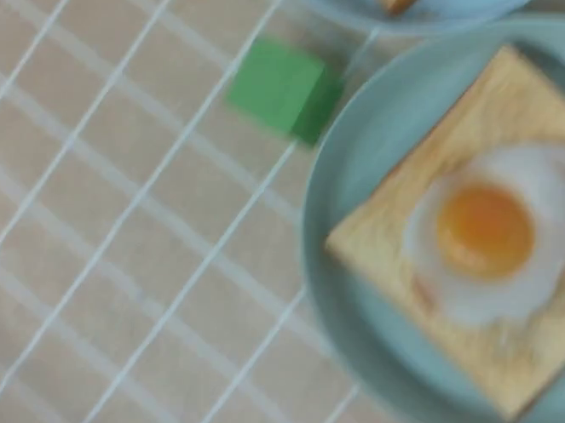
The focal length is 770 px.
The egg at (496, 228) vs the green cube at (288, 88): which one is larger in actual size?
(A) the green cube
(B) the egg
B
When the green cube at (288, 88) is moved to the egg at (496, 228), is the motion up or down in the image?
(A) down
(B) up
A
Should the egg at (496, 228) go left or right if it is to be horizontally centred in this photo?
(A) right
(B) left
B
The egg at (496, 228) is fixed in place; which horizontal direction should the green cube at (288, 88) be shifted to reach it?
(A) left
(B) right
B
